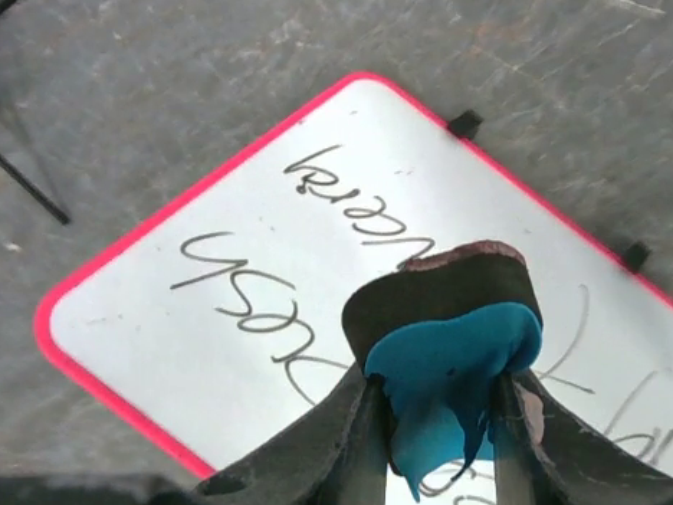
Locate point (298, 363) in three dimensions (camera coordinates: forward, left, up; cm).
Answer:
(31.7, 1.8, -5.5)

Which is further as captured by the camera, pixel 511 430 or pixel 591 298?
pixel 591 298

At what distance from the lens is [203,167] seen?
49.6cm

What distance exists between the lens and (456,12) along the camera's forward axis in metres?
0.463

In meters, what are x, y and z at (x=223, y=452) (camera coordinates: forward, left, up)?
(0.284, 0.049, -0.089)

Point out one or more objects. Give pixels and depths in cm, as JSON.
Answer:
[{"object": "whiteboard", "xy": [249, 282], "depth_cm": 33.6}, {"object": "small blue eraser", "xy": [459, 351], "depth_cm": 12.5}]

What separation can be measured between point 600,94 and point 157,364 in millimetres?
354

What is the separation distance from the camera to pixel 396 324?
12.5 cm

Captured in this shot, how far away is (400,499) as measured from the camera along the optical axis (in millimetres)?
290

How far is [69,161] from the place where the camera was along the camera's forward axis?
0.516 m

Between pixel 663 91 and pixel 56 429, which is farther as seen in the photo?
pixel 56 429

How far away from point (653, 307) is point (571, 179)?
112 mm

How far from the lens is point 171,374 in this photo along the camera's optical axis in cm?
29.9

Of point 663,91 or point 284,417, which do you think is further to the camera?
point 663,91

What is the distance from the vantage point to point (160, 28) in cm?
50.5

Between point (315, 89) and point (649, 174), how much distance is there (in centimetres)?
25.8

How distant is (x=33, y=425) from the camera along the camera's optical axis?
1.701 ft

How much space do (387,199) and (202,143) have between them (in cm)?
17.7
